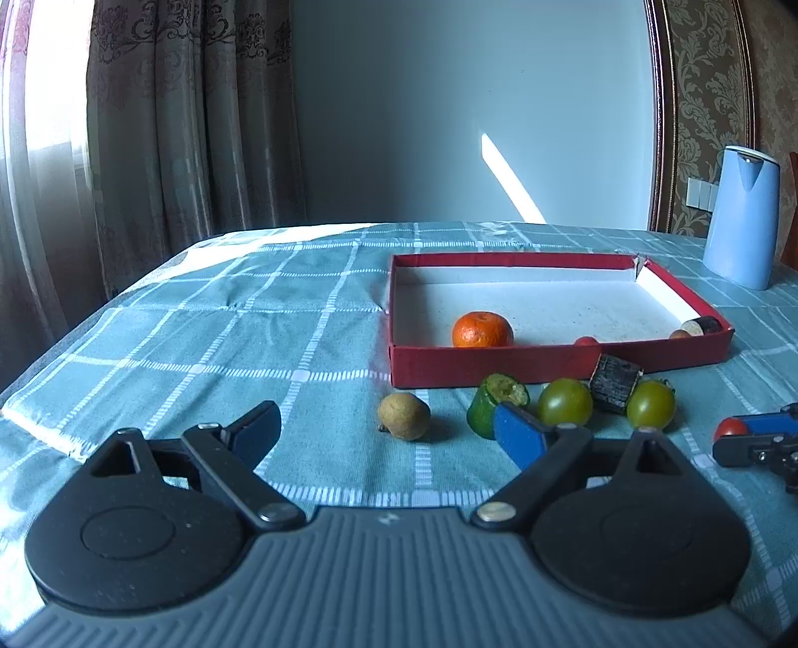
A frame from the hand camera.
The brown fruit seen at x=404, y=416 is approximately 31 millimeters in width.
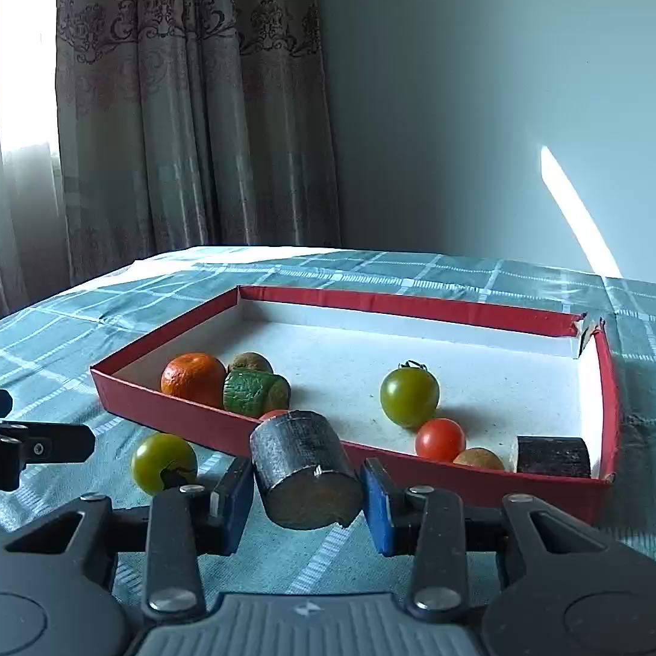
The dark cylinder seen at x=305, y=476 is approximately 25 millimeters in width.
